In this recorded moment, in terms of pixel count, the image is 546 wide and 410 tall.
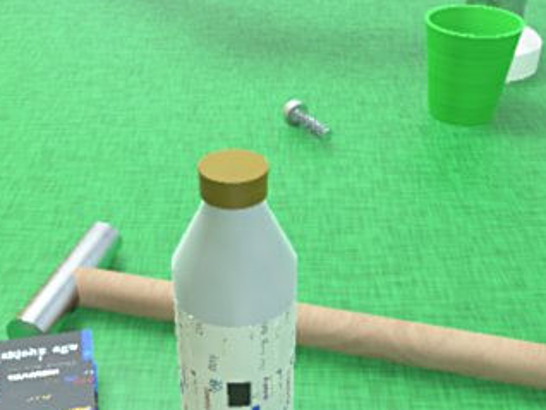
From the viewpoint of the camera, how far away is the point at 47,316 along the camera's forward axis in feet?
1.597

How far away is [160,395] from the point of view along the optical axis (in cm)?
46.3

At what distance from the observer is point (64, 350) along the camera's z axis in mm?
457

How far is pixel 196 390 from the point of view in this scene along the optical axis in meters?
0.393

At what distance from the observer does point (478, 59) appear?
72.4 centimetres

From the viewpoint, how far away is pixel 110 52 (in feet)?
3.014

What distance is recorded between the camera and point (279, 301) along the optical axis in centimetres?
36.8

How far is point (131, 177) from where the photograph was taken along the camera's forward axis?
2.228 ft
